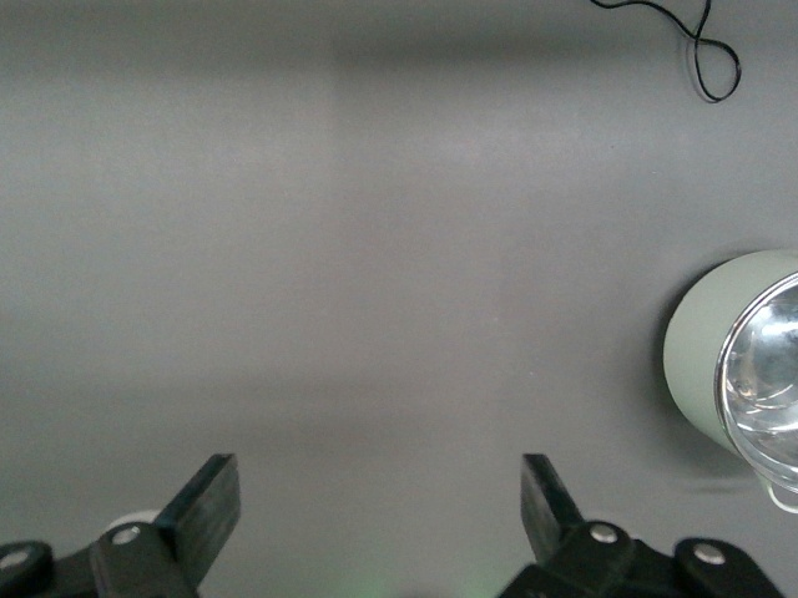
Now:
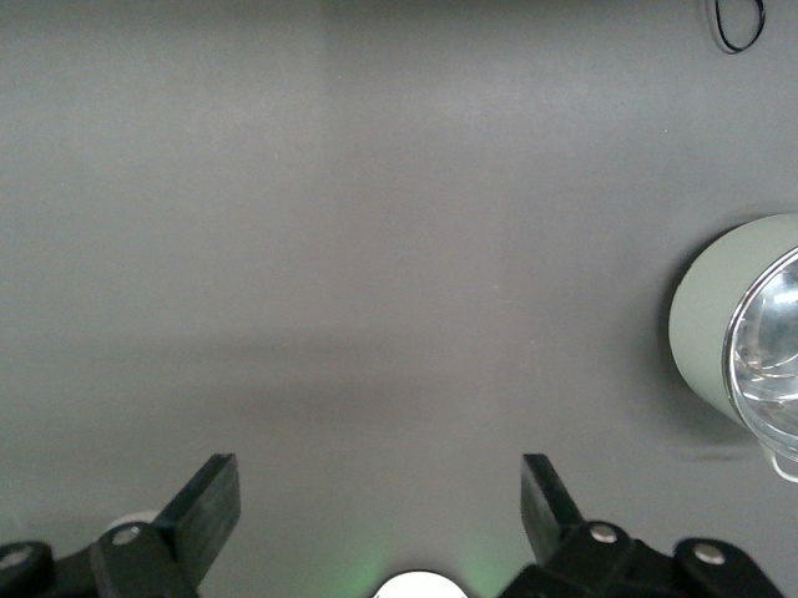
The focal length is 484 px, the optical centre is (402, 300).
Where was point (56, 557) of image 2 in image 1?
on the gripper
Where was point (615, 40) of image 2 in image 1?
[604, 90]
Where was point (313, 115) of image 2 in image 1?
[322, 155]
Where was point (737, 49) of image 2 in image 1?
[717, 98]
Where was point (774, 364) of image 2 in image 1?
[768, 396]
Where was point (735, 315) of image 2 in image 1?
[724, 346]
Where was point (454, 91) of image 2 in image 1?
[455, 135]
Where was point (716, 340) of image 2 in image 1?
[708, 371]
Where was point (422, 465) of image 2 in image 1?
[423, 495]
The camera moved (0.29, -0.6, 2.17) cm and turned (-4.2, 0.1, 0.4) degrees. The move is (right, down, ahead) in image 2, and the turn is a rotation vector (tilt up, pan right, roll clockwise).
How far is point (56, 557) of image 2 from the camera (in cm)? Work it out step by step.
Match in image 1: it moves with the camera, so can't triangulate
Depth by eye: about 72.9 cm
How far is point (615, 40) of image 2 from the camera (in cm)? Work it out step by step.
Match in image 1: (604, 90)
Lens distortion: small
With the camera's turn undone = (604, 90) rotated by (4.2, -0.1, -0.4) degrees = (609, 45)
Shift in x = 609 - 615 = -6 px, too small to triangulate
Depth by eye: about 52.5 cm
